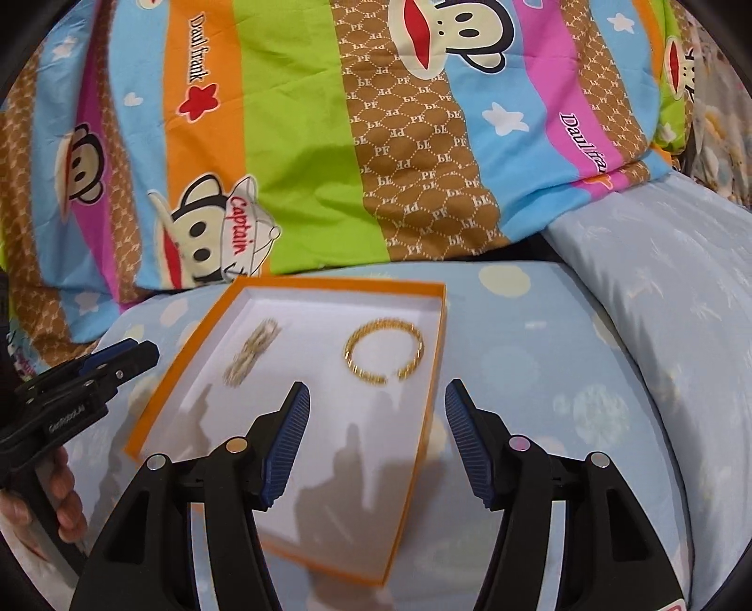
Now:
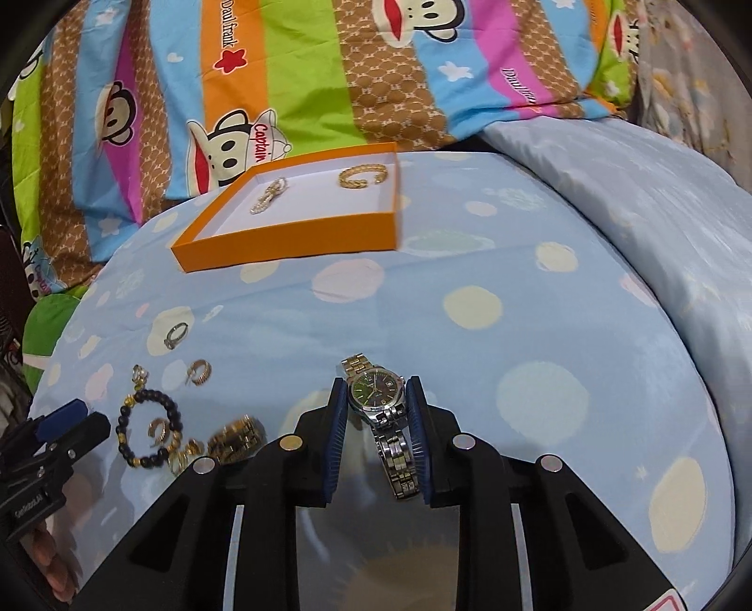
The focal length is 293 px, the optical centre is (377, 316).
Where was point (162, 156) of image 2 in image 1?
[132, 225]
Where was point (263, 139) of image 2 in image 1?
[243, 218]
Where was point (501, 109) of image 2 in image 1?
[568, 186]
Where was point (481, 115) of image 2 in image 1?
[544, 199]
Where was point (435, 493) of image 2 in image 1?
on the gripper
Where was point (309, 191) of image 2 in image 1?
[295, 366]
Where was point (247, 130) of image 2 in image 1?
[222, 205]
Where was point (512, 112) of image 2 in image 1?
[581, 191]
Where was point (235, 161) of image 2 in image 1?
[208, 252]
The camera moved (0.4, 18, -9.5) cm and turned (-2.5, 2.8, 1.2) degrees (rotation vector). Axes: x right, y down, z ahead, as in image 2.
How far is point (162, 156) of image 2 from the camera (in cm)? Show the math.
Same point in image 1: (132, 225)
Lens distortion: too large to triangulate
Depth by eye ≈ 43.6 cm
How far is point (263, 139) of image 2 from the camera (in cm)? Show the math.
Same point in image 1: (243, 218)
Lens distortion: too large to triangulate
Depth by eye ≈ 43.9 cm
